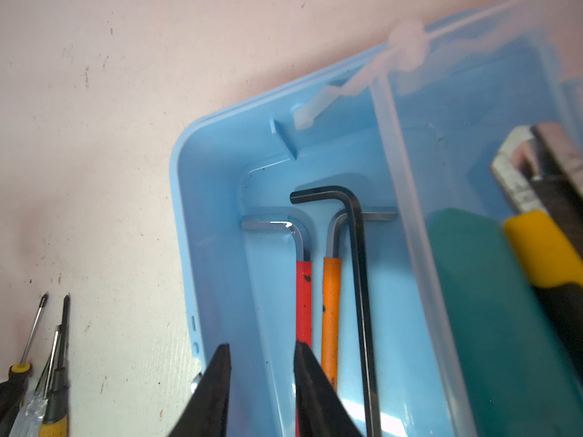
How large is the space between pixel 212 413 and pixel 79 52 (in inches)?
13.50

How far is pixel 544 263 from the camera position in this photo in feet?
0.258

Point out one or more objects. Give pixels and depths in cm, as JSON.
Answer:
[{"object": "red hex key", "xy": [303, 295], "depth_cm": 17.0}, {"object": "orange hex key", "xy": [331, 302], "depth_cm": 16.6}, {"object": "tool kit box", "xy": [187, 227], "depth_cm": 12.0}]

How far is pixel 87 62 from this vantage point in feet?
0.752

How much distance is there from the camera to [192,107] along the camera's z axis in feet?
0.656

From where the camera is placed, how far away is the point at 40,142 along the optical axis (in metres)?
0.239

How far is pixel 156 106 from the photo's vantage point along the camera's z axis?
208 millimetres

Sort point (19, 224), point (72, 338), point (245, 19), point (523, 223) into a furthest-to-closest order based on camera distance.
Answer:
point (19, 224) > point (72, 338) > point (245, 19) > point (523, 223)

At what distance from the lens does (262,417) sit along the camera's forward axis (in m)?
0.159

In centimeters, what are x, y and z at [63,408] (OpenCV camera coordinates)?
(-22.1, 17.3, 20.8)

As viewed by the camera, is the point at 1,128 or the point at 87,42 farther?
the point at 1,128

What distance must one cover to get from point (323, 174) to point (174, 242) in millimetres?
132

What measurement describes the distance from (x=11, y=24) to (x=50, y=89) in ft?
0.402

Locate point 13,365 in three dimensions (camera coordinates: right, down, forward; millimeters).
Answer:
(-292, 145, 218)

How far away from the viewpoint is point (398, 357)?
0.531 ft

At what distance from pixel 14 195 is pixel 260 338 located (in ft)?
1.073

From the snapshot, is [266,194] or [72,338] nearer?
[266,194]

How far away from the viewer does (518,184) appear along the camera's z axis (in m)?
0.084
